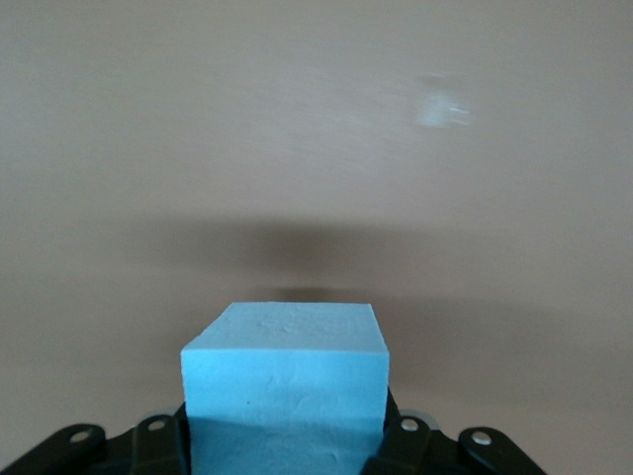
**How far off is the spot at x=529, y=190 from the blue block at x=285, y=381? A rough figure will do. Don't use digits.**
one hundred eighty-eight millimetres

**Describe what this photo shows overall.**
A light blue block sits between the black fingers of a gripper at the bottom of the picture. Behind it is a plain, greyish-beige surface with soft shadows and a small pale patch of reflected light. Nothing else stands out in the scene.

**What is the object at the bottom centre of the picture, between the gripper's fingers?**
It is a light blue block.

